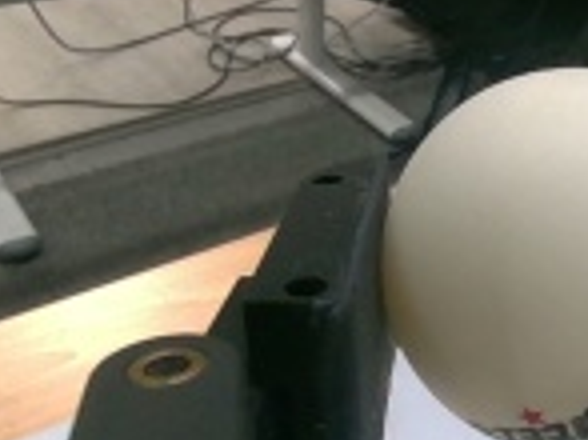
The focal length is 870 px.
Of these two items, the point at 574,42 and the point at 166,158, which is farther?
the point at 166,158

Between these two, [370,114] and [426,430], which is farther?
[370,114]

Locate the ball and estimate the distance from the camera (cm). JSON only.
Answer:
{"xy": [574, 262], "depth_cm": 9.0}

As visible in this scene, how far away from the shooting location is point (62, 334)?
467 millimetres

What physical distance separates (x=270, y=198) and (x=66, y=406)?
1.39 metres

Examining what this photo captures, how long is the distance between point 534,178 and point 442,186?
11 mm

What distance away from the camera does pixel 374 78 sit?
2237 mm

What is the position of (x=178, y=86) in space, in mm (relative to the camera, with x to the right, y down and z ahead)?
(-253, -308, 2194)

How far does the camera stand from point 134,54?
2.32 metres

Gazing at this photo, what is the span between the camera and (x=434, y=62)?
2.31m

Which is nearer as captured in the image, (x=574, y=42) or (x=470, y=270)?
(x=470, y=270)

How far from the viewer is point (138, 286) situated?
498mm

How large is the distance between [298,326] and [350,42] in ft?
7.77

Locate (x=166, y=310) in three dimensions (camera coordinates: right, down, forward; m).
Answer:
(-0.064, 0.048, 0.481)

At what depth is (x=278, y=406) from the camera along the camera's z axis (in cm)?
8.5

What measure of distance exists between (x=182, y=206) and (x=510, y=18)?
32.24 inches

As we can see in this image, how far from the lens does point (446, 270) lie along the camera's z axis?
96 millimetres

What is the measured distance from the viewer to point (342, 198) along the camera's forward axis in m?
0.10
